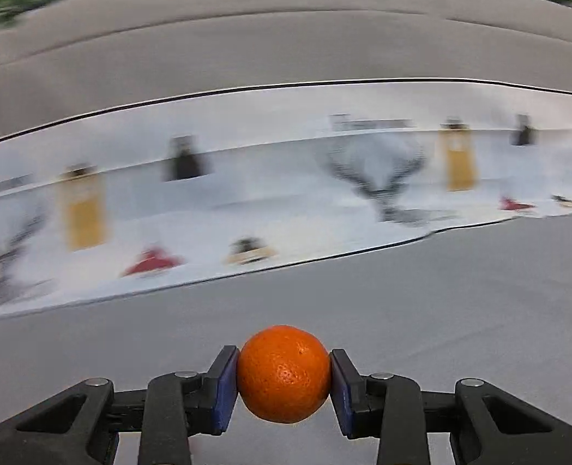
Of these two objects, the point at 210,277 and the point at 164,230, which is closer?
the point at 210,277

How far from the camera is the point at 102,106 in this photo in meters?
0.550

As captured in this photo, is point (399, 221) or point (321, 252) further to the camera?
point (399, 221)

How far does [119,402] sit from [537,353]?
0.375 metres

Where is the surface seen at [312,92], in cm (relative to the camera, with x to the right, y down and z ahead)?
(4.0, -21.7, 60.4)

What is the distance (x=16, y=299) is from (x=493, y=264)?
66.1cm

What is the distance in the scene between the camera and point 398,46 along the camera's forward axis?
0.619m

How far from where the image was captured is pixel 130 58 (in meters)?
0.548

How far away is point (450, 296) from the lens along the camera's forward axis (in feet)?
1.403

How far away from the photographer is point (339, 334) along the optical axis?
1.278 feet

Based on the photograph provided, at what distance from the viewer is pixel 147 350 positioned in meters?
0.385

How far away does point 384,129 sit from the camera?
2.067 feet

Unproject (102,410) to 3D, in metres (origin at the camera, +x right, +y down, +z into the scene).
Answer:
(-0.039, 0.037, 0.075)

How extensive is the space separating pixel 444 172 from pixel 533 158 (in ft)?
0.722

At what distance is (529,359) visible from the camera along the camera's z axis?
0.317 m

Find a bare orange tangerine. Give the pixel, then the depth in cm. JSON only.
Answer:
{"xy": [284, 374], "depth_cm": 11.6}

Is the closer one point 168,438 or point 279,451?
point 168,438

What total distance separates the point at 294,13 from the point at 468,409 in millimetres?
643
